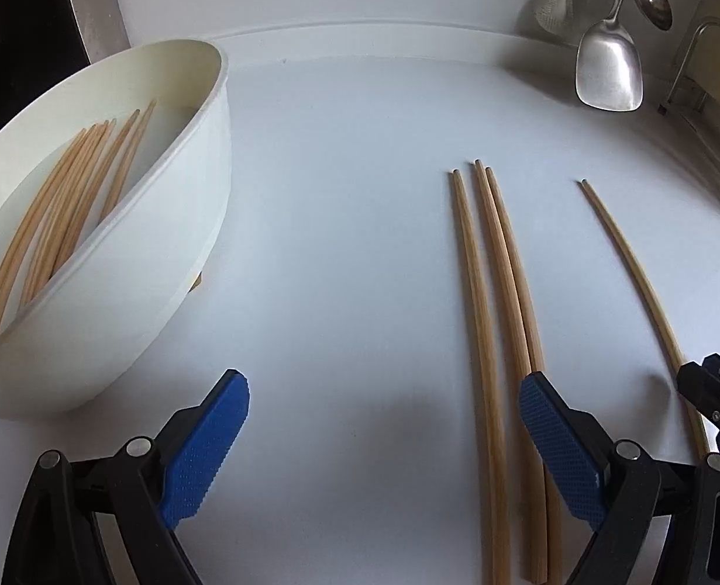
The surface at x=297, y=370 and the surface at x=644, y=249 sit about 22 centimetres from each other.
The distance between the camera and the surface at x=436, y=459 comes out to 13 centimetres.
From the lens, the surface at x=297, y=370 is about 15 centimetres away.
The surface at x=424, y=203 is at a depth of 20 centimetres.
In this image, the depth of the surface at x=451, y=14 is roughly 28 centimetres.
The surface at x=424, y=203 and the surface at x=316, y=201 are 6 centimetres apart.
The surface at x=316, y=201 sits 20 centimetres from the camera.
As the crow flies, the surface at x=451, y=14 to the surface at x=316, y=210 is 28 centimetres.
